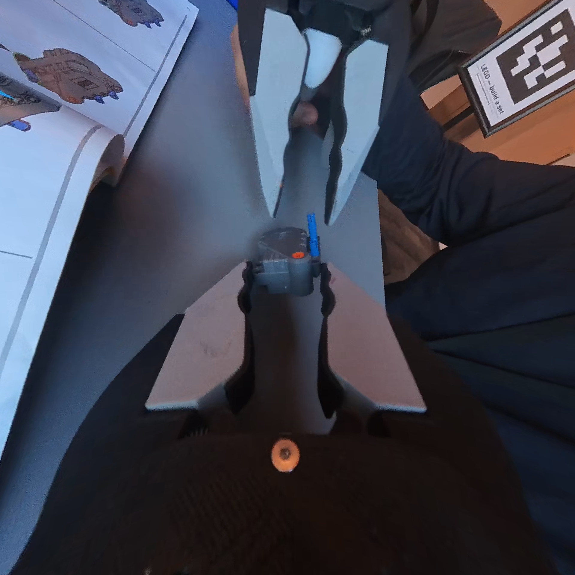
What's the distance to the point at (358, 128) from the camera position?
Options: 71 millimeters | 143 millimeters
143 millimeters
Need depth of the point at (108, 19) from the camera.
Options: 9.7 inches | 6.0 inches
6.0 inches
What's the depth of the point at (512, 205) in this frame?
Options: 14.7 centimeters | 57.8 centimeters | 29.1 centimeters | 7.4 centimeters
29.1 centimeters
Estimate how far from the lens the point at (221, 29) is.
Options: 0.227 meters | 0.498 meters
0.227 meters
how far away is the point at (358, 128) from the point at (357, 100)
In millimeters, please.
15 millimeters.
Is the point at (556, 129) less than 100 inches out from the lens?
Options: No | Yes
No
